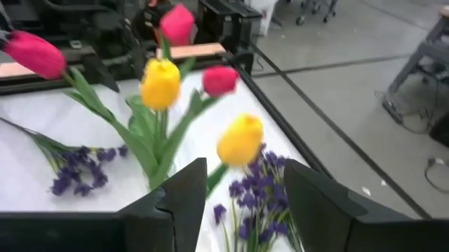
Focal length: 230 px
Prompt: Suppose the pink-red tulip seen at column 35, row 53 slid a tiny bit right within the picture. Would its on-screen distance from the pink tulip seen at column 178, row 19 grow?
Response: No.

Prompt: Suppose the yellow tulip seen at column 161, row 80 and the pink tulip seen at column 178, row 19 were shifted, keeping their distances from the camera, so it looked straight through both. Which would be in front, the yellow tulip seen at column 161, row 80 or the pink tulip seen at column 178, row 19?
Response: The yellow tulip.

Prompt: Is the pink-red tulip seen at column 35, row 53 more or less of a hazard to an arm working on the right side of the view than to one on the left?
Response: Less.

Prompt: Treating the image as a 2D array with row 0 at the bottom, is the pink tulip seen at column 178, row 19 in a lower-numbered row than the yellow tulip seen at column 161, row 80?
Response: No.

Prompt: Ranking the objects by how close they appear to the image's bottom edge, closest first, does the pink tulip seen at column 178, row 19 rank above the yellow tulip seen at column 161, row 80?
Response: No.

